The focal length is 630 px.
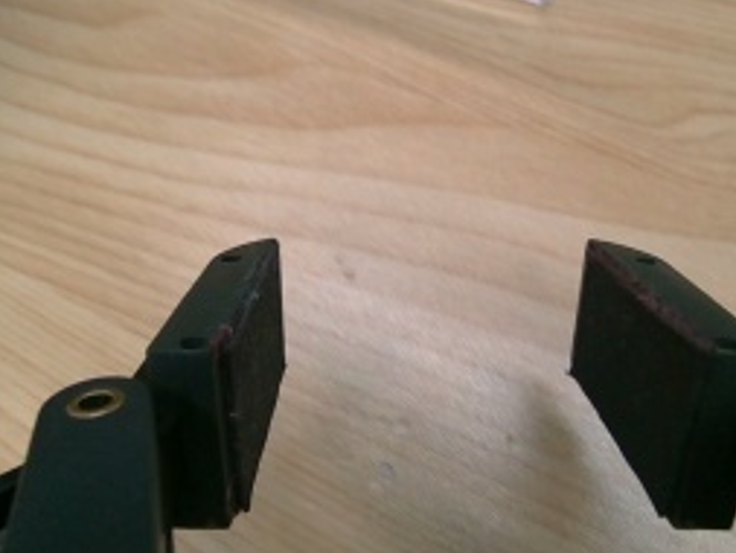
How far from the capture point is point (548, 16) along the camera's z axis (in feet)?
0.585

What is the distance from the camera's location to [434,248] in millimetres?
142

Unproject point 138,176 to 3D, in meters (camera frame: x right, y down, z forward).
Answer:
(-0.057, -0.025, 0.157)

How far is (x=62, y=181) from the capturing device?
0.518 feet

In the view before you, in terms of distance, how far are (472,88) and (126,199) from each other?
9.2cm

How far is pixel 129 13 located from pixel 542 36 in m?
0.122

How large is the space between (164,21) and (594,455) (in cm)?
16.4

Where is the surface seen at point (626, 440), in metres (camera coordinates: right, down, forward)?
(0.035, 0.022, 0.086)

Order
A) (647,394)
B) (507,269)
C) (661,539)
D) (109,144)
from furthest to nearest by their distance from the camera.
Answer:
(109,144) → (507,269) → (661,539) → (647,394)

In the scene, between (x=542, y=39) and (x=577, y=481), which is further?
(x=542, y=39)

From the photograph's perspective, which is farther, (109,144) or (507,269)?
(109,144)

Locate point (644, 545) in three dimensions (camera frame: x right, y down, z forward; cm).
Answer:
(4.8, 4.7, 11.0)

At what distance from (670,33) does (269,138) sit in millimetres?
115

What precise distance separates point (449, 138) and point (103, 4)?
0.117m

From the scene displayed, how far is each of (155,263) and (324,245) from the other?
38mm

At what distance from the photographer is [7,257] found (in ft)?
0.485

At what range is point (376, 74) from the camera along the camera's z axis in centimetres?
17.0

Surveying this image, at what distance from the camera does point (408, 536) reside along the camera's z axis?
0.368ft

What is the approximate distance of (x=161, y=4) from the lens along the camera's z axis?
7.48 inches

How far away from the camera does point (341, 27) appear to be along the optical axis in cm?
18.0

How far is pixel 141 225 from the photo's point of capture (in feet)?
0.491

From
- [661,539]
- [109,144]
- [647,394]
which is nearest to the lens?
[647,394]

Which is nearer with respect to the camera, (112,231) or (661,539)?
(661,539)
